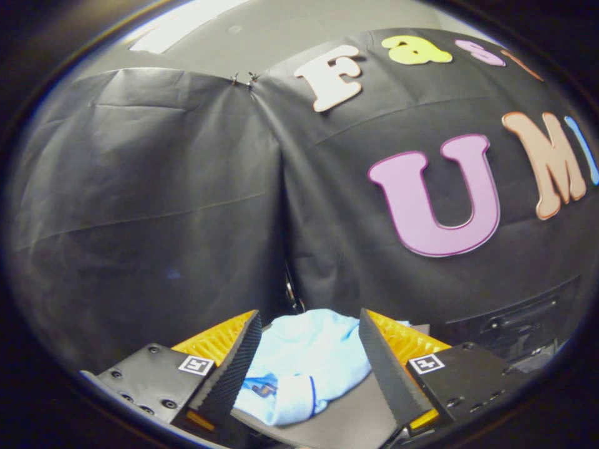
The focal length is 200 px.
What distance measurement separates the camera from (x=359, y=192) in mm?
512

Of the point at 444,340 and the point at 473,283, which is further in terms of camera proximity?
the point at 473,283

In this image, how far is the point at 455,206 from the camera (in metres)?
0.36

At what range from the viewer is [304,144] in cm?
57.8

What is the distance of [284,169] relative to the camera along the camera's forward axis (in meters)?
0.60

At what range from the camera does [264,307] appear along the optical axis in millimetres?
487

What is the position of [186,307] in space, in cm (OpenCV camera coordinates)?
(-24.1, 19.4, 35.0)

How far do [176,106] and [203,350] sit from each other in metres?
0.64

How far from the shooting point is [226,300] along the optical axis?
1.357ft

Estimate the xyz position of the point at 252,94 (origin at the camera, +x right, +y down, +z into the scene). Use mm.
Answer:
(-202, -604, 652)

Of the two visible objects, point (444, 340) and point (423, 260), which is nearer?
point (444, 340)

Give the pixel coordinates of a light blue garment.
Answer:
[307,362]

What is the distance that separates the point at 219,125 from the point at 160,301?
538 millimetres

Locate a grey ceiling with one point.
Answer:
[285, 37]

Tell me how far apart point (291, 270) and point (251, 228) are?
21.8 cm

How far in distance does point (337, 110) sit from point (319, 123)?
75 mm

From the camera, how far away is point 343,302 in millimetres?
566

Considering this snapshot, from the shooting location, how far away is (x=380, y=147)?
0.45m
